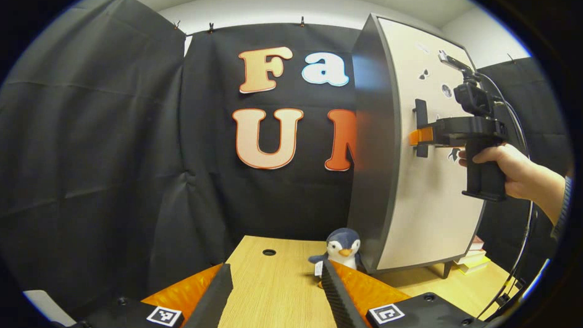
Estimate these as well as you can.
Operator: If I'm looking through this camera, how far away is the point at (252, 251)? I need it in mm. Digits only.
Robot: 771
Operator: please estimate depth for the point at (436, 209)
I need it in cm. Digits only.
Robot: 42.6
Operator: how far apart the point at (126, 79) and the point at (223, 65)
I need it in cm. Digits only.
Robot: 57.6
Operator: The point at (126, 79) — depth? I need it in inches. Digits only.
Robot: 19.9
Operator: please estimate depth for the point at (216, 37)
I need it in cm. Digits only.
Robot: 94.6
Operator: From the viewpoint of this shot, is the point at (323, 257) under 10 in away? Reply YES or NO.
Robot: NO.
